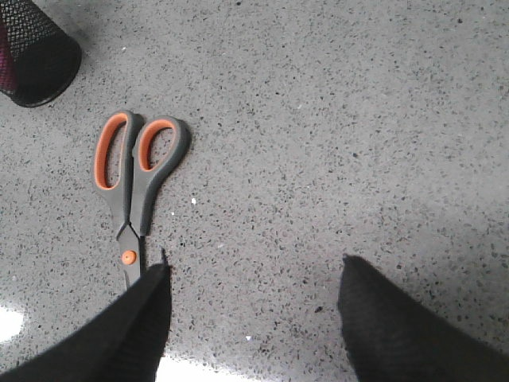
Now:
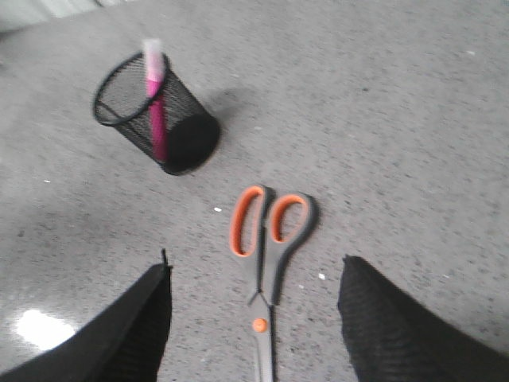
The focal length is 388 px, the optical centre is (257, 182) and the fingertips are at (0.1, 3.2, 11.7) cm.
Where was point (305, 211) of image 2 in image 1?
[176, 136]
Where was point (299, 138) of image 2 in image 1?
[170, 59]
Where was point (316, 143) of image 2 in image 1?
[187, 63]
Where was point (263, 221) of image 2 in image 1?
[131, 150]
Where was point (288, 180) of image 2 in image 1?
[157, 104]
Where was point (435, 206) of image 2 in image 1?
[301, 121]
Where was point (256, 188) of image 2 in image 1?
[122, 115]
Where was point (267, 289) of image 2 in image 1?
[136, 220]
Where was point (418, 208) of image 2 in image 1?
[286, 124]
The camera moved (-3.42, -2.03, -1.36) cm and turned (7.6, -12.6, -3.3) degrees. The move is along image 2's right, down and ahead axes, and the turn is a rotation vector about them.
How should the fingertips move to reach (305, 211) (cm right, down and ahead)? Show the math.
In image 1: (176, 136)
Lens distortion: small
With the camera's turn undone = (176, 136) rotated by (-7.6, 12.6, 3.3) degrees = (264, 186)
Disparity in x = 264 - 305 = -41 px
Pixels from centre = 264 - 257 = 7 px
Depth = (focal length * move right - pixels from centre * move ahead) / disparity = (388 * (-3.42) - 7 * (-1.36)) / (-41) = (-1326.96 - (-9.52)) / (-41) = -1317.44 / (-41) = 32.1 cm
Right of the camera = (x - centre x) * depth / focal length = (305 - 257) * 32.1 / 388 = 4.0 cm
Down from the camera = (y - centre y) * depth / focal length = (211 - 182) * 32.1 / 388 = 2.4 cm
Offset = (right, down, depth) - fingertips = (4.0, 2.4, 32.1) - (0.1, 3.2, 11.7) = (3.9, -0.8, 20.4) cm
Between the fingers? no
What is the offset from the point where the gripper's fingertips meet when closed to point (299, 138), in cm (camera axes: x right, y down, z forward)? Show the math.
In image 1: (170, 59)
Lens distortion: small
With the camera's turn undone = (170, 59) rotated by (-7.6, 12.6, 3.3) degrees = (264, 114)
Disparity in x = 264 - 299 = -35 px
Pixels from centre = 264 - 257 = 7 px
Depth = (focal length * move right - pixels from centre * move ahead) / disparity = (388 * (-3.42) - 7 * (-1.36)) / (-35) = (-1326.96 - (-9.52)) / (-35) = -1317.44 / (-35) = 37.6 cm
Right of the camera = (x - centre x) * depth / focal length = (299 - 257) * 37.6 / 388 = 4.1 cm
Down from the camera = (y - centre y) * depth / focal length = (138 - 182) * 37.6 / 388 = -4.3 cm
Offset = (right, down, depth) - fingertips = (4.1, -4.3, 37.6) - (0.1, 3.2, 11.7) = (4.0, -7.5, 25.9) cm
Between the fingers? no
